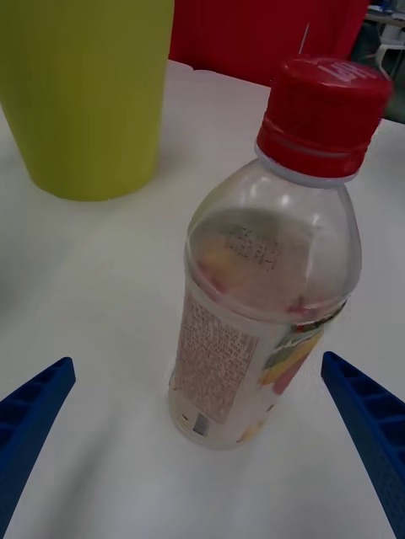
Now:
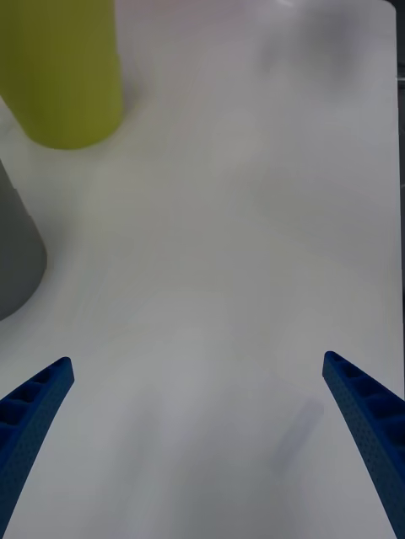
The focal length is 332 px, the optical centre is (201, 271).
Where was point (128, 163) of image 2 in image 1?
[138, 230]
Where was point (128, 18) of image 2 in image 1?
[188, 103]
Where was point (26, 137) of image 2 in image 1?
[26, 177]
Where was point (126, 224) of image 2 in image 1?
[103, 307]
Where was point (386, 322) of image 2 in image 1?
out of view
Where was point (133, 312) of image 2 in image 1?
[52, 471]
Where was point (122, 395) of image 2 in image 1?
out of view
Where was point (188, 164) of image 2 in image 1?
hidden
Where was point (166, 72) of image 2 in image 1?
[215, 150]
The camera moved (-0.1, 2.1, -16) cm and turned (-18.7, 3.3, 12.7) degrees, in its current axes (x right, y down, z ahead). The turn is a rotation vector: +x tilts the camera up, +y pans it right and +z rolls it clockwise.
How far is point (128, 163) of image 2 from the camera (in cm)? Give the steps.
In image 1: (138, 230)
Lens distortion: small
Corrected for the turn = (138, 230) rotated by (18.7, -3.3, -12.7) degrees = (90, 130)
Parallax in x = 90 - 128 = -38 px
Pixels from centre = 90 - 201 = -111 px
Depth = (focal length · move right - pixels from centre · move ahead) / parallax = (332 · (-0.1) - (-111) · (-16)) / (-38) = (-33.2 - 1776) / (-38) = -1809.2 / (-38) = 47.6 cm
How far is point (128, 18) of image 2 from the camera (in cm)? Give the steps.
In image 1: (188, 103)
Lens distortion: small
Corrected for the turn = (188, 103) rotated by (18.7, -3.3, -12.7) degrees = (101, -56)
Parallax in y = -56 - 18 = -74 px
Pixels from centre = -56 - 271 = -327 px
Depth = (focal length · move down - pixels from centre · move ahead) / parallax = (332 · 2.1 - (-327) · (-16)) / (-74) = (697.2 - 5232) / (-74) = -4534.8 / (-74) = 61.3 cm
